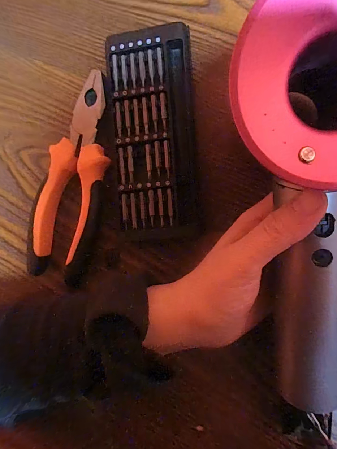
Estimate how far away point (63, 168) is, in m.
0.189
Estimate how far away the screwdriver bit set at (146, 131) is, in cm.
19.3
